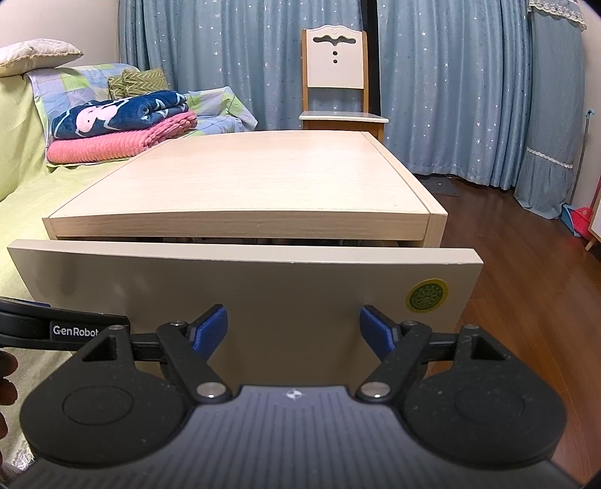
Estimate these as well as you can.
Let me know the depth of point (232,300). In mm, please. 144 mm
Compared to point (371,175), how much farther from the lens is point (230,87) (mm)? 1154 mm
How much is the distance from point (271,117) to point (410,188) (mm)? 1486 mm
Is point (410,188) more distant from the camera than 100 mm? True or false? True
